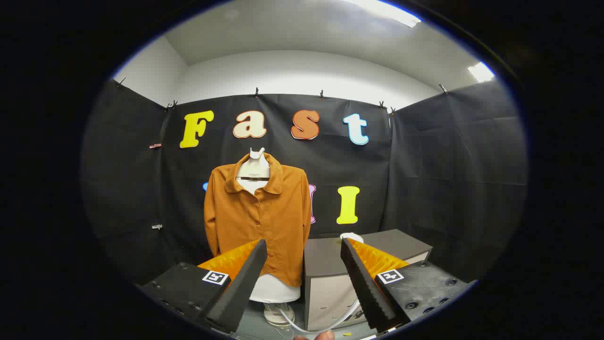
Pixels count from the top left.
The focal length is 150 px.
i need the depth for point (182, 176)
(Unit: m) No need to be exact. The camera is 0.82 meters from point (182, 176).
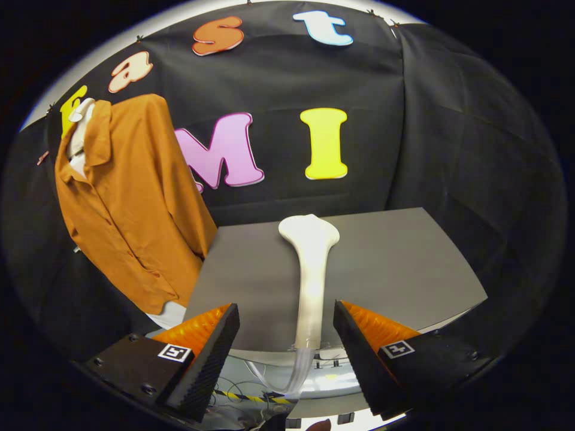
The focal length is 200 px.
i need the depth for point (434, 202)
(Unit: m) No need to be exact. The camera is 0.65 meters from point (434, 202).
